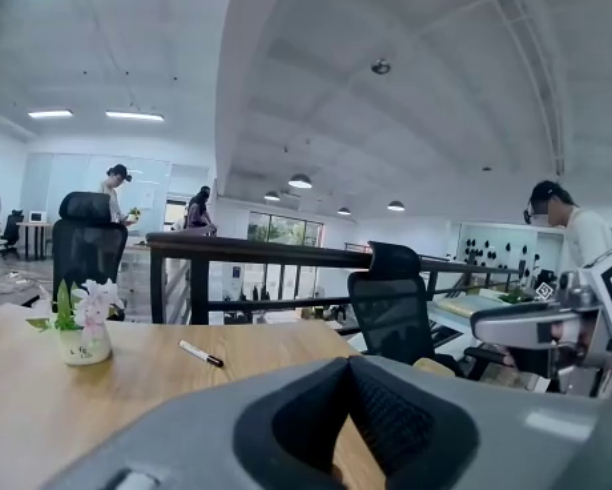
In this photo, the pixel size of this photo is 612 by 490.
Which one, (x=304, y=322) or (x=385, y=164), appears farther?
(x=385, y=164)

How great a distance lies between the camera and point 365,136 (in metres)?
3.88

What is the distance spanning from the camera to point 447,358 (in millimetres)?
670

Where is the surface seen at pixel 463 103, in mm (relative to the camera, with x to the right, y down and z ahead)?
(2343, -2356, 2197)

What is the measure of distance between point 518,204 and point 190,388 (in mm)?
6226

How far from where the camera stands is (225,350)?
46.8 cm

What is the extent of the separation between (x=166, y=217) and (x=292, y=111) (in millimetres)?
3610

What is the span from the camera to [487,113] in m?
2.15

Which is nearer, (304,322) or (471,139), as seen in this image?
(304,322)

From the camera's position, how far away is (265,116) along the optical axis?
12.305 ft

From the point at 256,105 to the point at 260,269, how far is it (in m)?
4.37

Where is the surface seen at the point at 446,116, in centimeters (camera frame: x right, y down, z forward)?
(231.1, -233.7, 263.3)

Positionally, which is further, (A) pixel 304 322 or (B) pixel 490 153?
(B) pixel 490 153

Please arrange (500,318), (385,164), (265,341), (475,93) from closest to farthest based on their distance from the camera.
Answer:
(500,318)
(265,341)
(475,93)
(385,164)

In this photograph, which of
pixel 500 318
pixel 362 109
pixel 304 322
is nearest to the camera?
pixel 500 318

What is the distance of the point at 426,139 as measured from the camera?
11.150ft

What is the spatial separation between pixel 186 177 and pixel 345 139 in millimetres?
3629

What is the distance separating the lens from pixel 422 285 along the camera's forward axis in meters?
0.92

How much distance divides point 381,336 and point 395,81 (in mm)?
3425

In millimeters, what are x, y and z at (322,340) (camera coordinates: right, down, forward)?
(43, 291, 572)

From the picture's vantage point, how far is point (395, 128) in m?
3.39

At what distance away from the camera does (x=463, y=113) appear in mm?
2406

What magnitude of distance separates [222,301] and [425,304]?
3.081 feet
